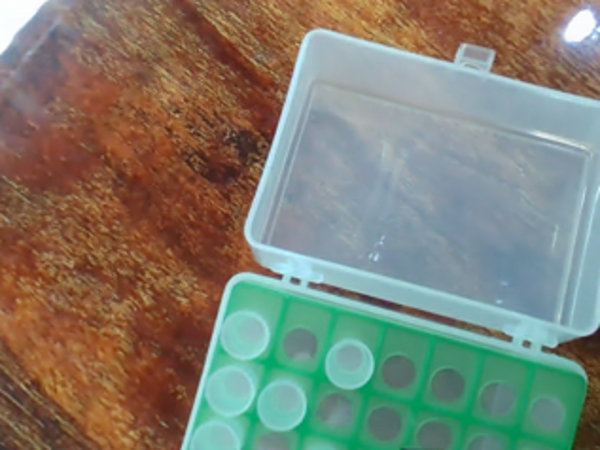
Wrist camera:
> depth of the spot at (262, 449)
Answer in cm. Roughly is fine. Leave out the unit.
28
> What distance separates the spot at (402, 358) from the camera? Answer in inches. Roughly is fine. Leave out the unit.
11
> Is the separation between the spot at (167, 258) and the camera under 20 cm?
No.
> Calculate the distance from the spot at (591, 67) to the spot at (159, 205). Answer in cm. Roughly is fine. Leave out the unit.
22
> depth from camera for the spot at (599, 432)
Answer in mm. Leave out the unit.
405
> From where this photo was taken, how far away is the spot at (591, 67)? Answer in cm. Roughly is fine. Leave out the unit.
41
